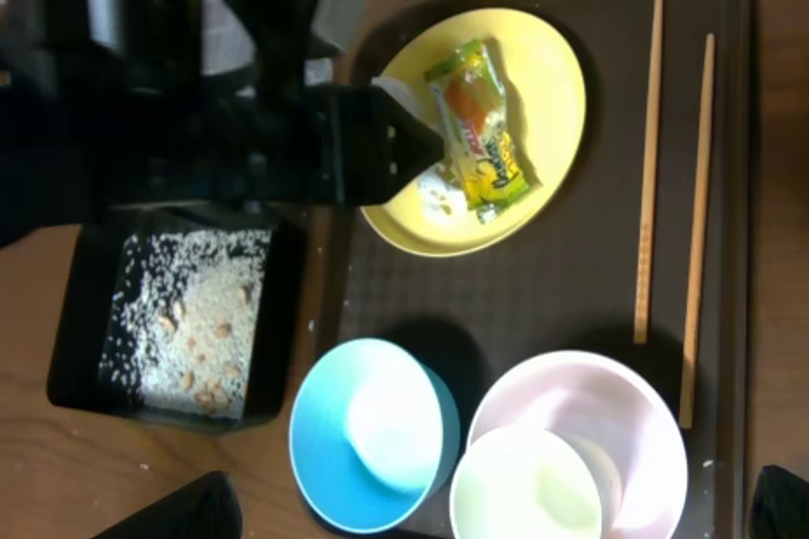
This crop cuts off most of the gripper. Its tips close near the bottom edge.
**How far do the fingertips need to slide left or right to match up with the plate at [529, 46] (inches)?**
Right: 1.2 inches

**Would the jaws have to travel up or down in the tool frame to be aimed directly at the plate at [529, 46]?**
Up

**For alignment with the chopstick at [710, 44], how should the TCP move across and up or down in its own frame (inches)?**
Right: 5.4 inches / up: 3.0 inches

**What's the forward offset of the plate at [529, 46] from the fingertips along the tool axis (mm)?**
360 millimeters

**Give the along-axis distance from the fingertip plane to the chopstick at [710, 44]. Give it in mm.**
308 millimeters

